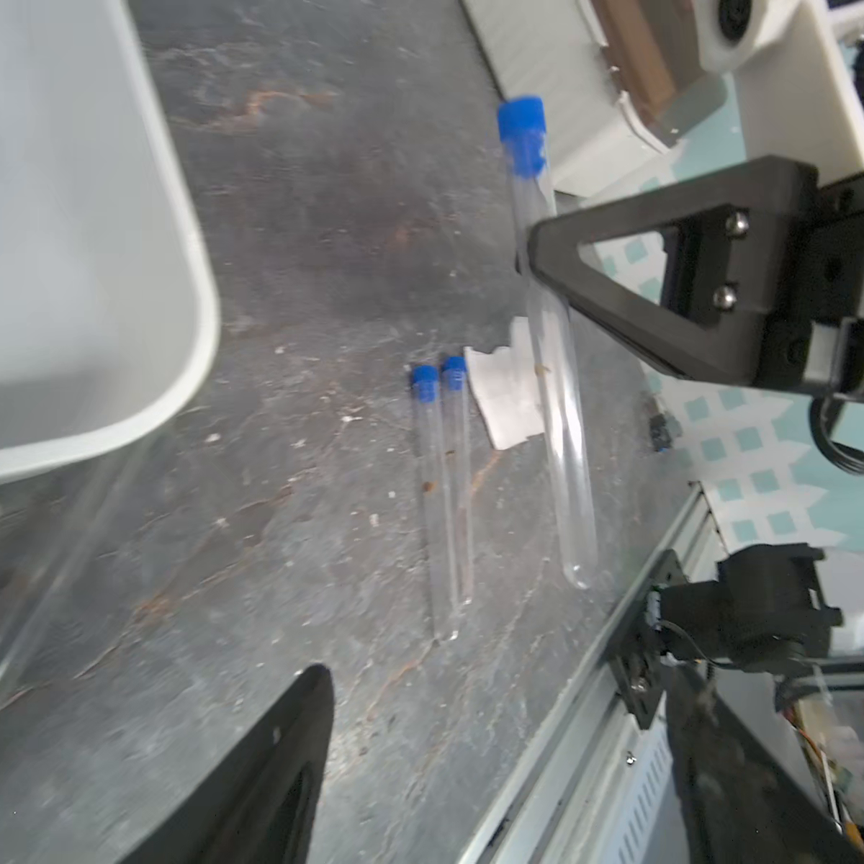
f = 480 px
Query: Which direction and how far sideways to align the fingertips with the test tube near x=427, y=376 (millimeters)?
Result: 42 left
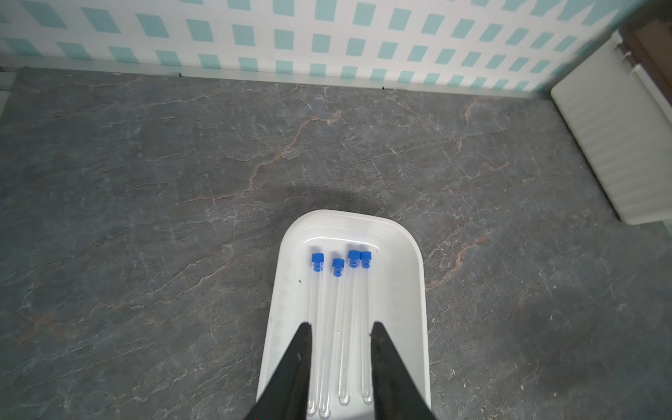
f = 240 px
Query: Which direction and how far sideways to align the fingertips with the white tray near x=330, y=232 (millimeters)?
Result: 11 left
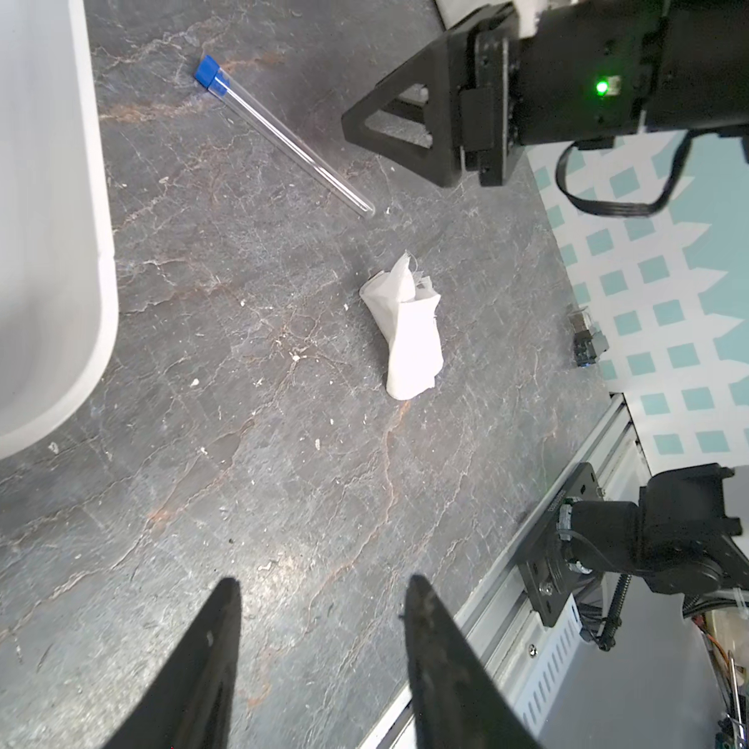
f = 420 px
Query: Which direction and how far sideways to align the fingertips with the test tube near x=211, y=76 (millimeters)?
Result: 70 left
